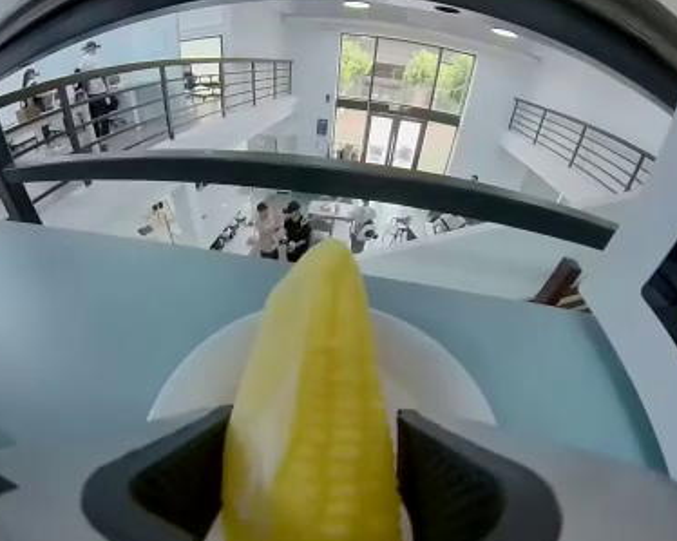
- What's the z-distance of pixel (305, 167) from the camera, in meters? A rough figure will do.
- Around 0.24m.
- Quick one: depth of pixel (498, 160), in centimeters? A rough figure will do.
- It's 656cm away.
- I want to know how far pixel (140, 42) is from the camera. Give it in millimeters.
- 2974mm or so.
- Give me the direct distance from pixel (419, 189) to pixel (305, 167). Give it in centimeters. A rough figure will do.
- Somewhere around 10cm.
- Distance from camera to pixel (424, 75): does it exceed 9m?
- No
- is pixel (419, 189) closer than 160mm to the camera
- No
